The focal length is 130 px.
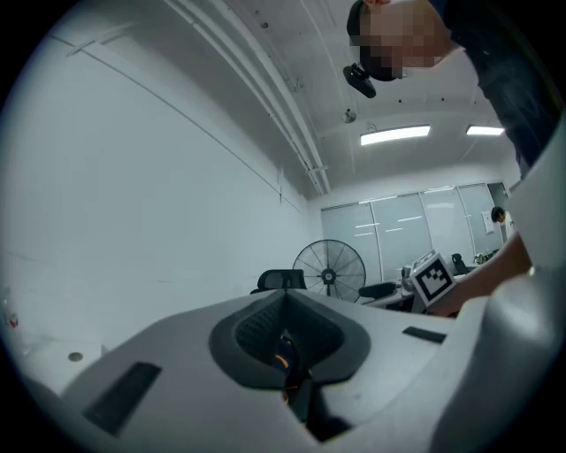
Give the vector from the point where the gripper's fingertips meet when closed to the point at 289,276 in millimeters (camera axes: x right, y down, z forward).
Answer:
(32, 291, 750)

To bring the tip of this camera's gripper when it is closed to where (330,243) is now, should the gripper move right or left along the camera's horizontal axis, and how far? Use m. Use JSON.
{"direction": "right", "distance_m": 0.486}

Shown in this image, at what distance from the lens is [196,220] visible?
2.463ft

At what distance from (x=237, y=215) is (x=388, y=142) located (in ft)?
12.162

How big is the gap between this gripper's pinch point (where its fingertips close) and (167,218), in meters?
0.802

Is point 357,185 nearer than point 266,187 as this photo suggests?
No

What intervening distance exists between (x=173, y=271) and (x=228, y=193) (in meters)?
0.688

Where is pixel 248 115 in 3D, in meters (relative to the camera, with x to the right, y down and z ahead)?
(-0.454, -1.404, 1.388)

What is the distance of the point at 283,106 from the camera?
115.9 cm

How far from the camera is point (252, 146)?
1410 mm

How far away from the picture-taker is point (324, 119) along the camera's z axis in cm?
209.8

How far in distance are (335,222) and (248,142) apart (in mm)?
2249

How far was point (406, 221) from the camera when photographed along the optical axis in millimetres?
2076

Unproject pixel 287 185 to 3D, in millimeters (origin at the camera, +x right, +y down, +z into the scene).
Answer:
(70, -668, 2173)

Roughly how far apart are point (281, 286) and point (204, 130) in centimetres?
130.4

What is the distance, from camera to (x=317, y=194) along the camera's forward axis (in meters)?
3.054

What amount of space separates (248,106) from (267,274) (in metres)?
2.037

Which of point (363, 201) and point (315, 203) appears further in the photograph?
point (315, 203)

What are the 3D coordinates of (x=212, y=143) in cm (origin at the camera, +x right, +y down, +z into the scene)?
(-56.9, -65.5, 89.9)

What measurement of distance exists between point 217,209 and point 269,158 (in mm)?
1179

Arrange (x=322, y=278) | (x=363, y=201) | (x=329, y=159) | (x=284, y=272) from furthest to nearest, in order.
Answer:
(x=329, y=159) → (x=363, y=201) → (x=322, y=278) → (x=284, y=272)

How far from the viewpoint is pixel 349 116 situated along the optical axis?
1.275 m

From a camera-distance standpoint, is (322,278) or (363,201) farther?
(363,201)

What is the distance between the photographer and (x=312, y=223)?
2926mm

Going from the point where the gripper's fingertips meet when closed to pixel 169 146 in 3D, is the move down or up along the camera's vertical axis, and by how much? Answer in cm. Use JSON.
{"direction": "up", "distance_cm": 53.6}

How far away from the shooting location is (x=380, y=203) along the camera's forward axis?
2391mm

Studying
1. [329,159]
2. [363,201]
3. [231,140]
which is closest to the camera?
[231,140]
